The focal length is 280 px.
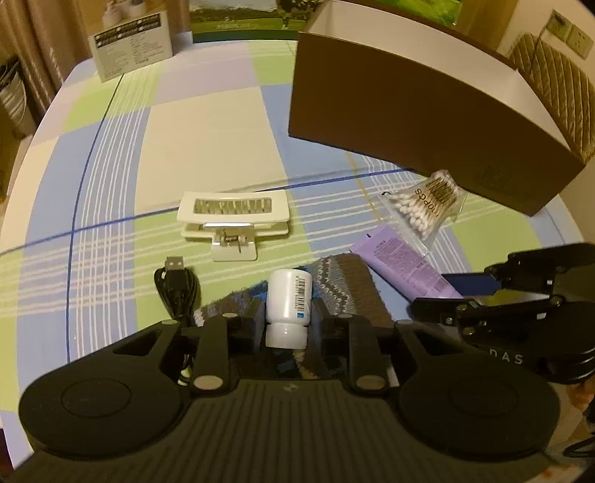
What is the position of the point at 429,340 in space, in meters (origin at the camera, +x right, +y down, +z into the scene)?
(0.046, 0.035, 0.079)

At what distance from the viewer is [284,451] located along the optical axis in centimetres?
4.0

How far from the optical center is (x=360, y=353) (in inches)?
2.95

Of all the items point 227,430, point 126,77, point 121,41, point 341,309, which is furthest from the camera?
point 126,77

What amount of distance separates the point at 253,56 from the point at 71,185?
0.326 meters

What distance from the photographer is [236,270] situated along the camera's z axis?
0.684ft

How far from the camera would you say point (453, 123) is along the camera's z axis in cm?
20.7

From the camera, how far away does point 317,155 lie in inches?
10.74

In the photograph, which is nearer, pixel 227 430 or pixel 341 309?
pixel 227 430

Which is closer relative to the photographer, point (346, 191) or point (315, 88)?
point (315, 88)

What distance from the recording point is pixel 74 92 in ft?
1.041

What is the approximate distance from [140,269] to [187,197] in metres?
0.070

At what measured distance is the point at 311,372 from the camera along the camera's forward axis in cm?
15.6

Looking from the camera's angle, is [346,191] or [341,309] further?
[346,191]

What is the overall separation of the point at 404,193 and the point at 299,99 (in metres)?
0.131

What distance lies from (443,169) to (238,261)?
22.8 centimetres

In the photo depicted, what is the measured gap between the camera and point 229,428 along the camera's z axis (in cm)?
4.5

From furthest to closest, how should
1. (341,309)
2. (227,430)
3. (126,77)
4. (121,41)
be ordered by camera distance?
1. (126,77)
2. (121,41)
3. (341,309)
4. (227,430)

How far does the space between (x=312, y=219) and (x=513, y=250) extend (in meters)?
0.235

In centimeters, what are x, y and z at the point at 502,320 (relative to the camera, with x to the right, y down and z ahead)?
(11.1, 4.4, 10.9)

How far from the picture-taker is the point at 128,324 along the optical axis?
6.99 inches

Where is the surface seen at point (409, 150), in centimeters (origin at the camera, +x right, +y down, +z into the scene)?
(12.0, -8.8, 25.3)

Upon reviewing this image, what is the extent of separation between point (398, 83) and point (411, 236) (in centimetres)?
13.6
